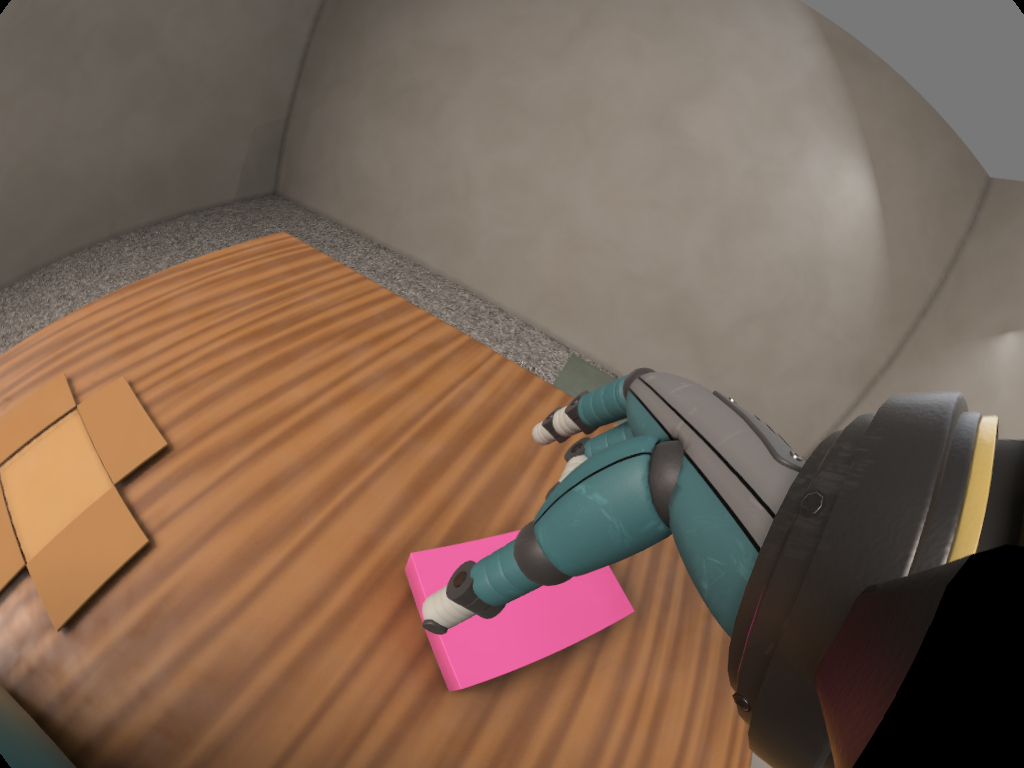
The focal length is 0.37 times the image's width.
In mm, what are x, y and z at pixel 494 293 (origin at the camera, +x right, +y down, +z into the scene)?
(-105, -543, 2238)

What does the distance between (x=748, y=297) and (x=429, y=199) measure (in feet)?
6.229

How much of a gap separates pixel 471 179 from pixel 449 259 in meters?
0.519

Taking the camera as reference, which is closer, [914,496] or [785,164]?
[914,496]

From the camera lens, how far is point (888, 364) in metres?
1.404

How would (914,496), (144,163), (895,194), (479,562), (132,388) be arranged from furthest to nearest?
(144,163), (895,194), (132,388), (479,562), (914,496)

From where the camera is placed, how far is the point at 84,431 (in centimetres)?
15.7

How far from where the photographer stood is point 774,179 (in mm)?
1338

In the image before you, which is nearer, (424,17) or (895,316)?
(895,316)

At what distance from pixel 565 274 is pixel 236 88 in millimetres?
2667

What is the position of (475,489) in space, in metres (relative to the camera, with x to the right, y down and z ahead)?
(-0.029, 0.082, 0.289)

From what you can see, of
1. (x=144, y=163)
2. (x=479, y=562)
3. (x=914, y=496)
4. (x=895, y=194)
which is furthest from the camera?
(x=144, y=163)

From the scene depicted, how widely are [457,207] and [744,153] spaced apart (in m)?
1.599

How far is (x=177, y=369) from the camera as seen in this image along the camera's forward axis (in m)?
0.245

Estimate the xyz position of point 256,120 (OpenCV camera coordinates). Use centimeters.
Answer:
(-190.5, -196.4, 189.8)

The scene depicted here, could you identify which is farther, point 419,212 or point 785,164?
point 419,212

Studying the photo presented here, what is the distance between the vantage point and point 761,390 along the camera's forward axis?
1.845 m

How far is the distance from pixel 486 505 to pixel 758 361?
204.7 cm

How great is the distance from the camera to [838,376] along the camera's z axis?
159.7cm

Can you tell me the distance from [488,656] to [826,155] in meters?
2.205

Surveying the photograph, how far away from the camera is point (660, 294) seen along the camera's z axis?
1.859 metres

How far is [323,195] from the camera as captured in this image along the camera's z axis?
2363 millimetres

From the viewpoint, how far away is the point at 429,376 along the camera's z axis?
369mm
